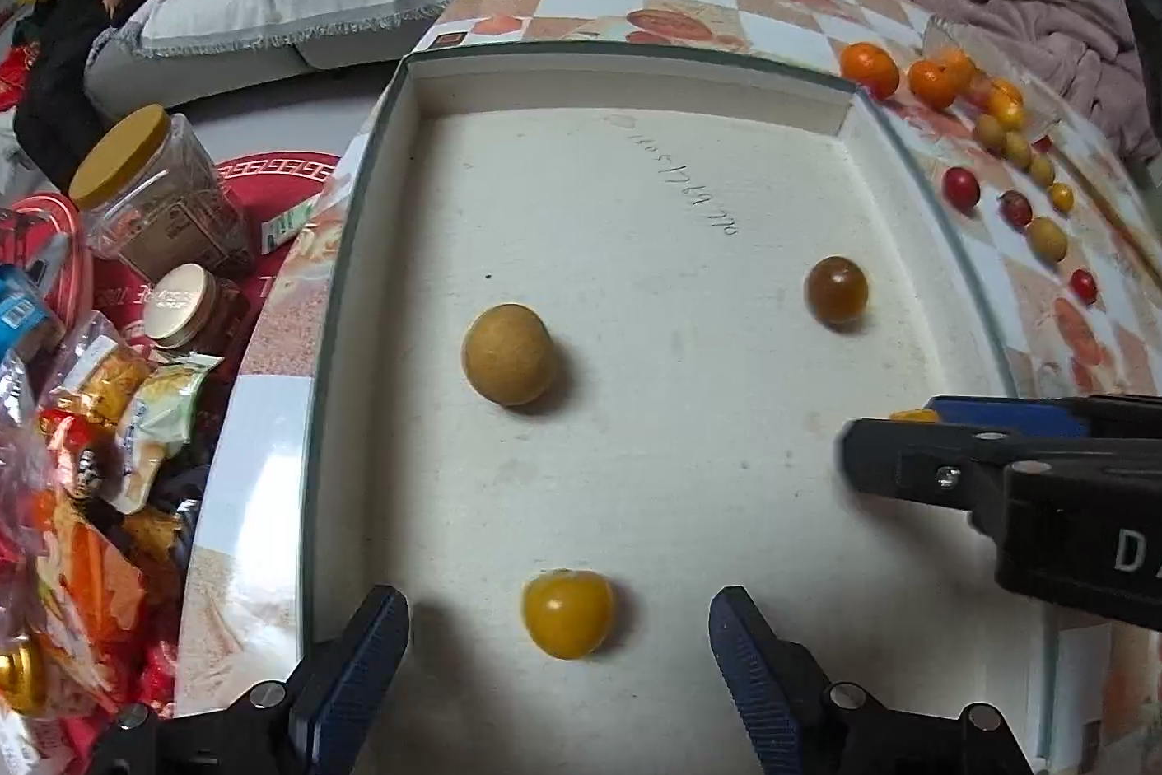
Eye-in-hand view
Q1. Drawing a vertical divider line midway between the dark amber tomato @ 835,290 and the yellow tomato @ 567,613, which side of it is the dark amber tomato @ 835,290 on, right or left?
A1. right

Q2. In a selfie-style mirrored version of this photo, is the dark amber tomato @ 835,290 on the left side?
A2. yes

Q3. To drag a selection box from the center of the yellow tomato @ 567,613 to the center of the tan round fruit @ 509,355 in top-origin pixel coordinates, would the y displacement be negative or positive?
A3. negative

